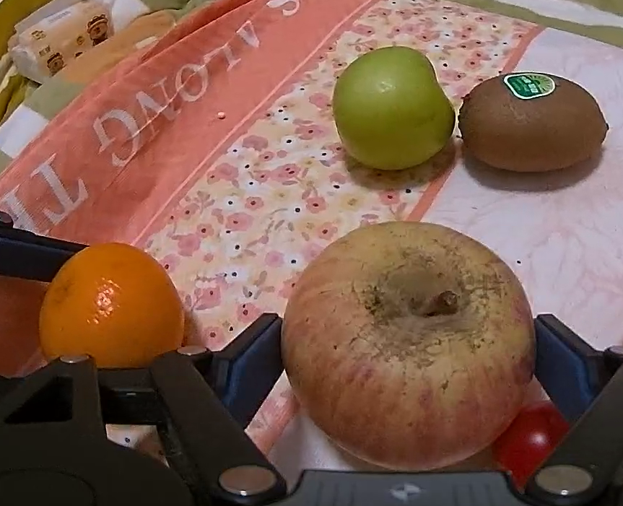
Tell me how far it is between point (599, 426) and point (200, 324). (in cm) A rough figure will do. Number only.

17

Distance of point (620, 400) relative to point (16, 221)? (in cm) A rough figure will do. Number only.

23

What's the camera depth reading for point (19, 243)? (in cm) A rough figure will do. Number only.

18

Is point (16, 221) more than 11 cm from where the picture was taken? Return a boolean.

True

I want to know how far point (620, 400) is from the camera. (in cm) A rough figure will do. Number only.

7

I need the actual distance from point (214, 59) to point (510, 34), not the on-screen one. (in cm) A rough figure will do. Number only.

17

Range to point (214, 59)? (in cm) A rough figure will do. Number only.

29

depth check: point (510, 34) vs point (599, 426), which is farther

point (510, 34)

